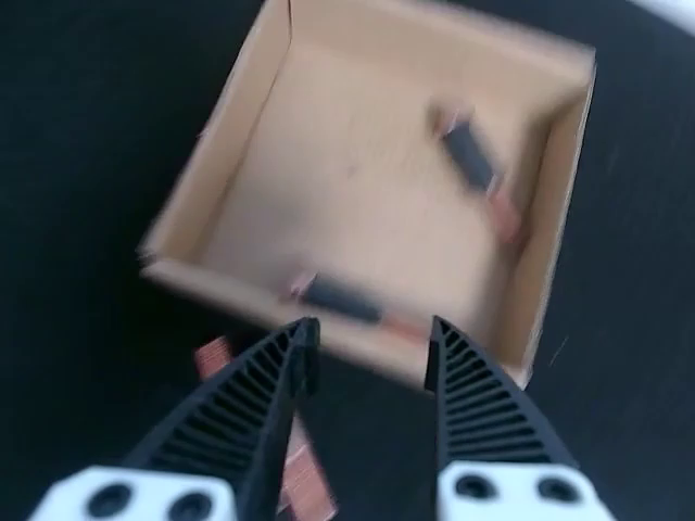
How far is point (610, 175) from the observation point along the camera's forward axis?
0.263 m

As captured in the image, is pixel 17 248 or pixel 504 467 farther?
pixel 17 248

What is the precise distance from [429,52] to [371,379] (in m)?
0.166

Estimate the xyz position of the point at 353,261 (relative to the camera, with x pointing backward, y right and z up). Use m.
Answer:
(-0.238, 0.005, -0.004)

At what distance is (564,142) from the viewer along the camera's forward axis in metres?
0.245

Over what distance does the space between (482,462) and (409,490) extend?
15.2 centimetres

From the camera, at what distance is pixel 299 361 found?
11.8 cm

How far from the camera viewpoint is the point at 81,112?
0.254 metres

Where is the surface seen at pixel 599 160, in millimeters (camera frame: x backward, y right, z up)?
(-265, 138, 50)

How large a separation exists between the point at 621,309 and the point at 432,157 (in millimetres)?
119

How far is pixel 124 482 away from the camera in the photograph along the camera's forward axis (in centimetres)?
7.6

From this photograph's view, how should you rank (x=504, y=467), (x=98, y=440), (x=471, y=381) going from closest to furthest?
(x=504, y=467) → (x=471, y=381) → (x=98, y=440)

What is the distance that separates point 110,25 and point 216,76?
0.064 m

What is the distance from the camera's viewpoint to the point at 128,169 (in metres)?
0.248

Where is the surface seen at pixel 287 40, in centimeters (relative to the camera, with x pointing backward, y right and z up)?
(-27.2, -3.0, 11.7)

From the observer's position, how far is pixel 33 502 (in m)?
0.208

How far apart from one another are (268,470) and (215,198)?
16.8 centimetres

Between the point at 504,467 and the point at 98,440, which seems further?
the point at 98,440

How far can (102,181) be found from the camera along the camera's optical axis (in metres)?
0.245

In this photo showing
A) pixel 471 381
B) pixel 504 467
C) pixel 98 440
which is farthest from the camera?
pixel 98 440

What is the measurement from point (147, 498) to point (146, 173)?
0.205 metres

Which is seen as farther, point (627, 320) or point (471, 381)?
point (627, 320)

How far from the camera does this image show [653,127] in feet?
0.893
